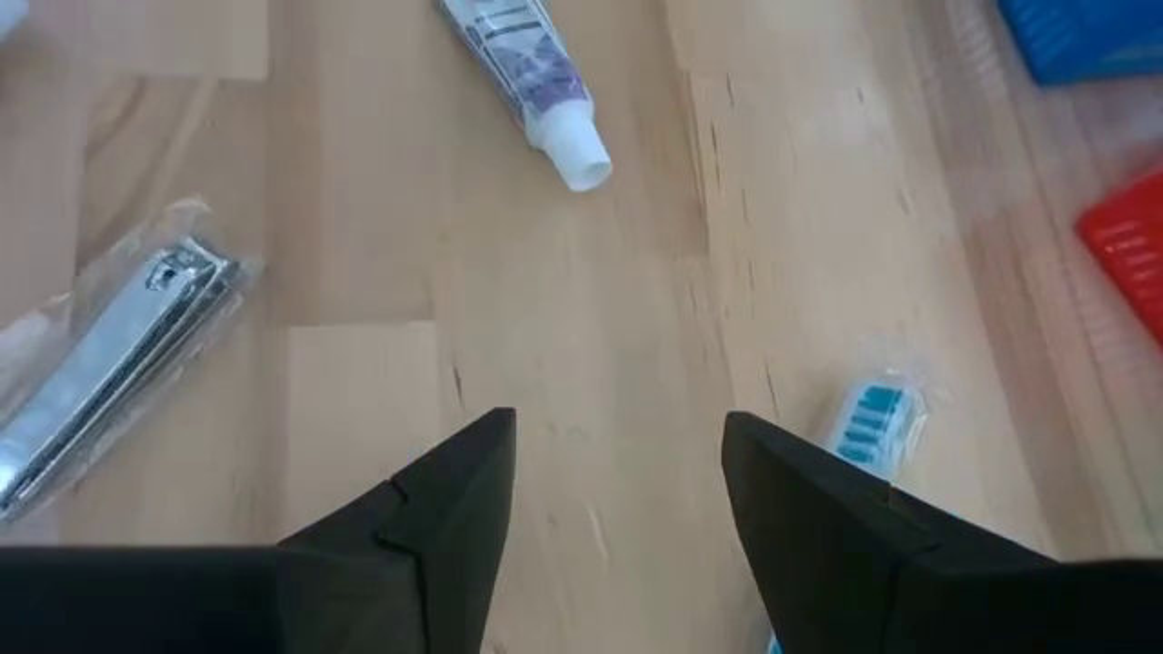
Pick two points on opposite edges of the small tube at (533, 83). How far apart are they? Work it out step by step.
Real size ≈ 2.4 cm
Endpoints: (507, 100), (570, 59)
Size in pixels = √((570 − 507)² + (100 − 59)²) = 75 px
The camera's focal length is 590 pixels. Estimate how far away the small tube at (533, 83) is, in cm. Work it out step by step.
Distance from the camera = focal length × real size / size in pixels = 590 × 2.4 / 75 = 18.9 cm
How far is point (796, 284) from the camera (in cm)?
20.7
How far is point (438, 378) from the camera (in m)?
0.169
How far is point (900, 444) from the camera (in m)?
0.180
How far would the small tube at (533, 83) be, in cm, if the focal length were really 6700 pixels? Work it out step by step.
Distance from the camera = focal length × real size / size in pixels = 6700 × 2.4 / 75 = 214.4 cm
